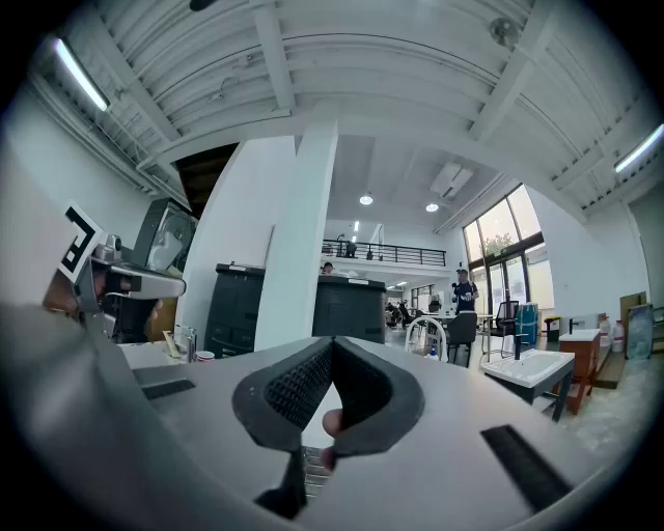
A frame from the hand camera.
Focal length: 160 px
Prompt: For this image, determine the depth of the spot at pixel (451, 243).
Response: Roughly 5820 millimetres

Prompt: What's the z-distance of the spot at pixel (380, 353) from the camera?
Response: Roughly 80 millimetres

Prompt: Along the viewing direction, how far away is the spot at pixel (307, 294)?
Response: Roughly 662 millimetres

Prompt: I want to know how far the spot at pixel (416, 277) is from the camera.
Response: Roughly 6204 millimetres

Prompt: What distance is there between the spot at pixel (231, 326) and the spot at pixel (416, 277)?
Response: Roughly 6796 millimetres

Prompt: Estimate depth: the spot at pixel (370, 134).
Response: Roughly 1190 millimetres

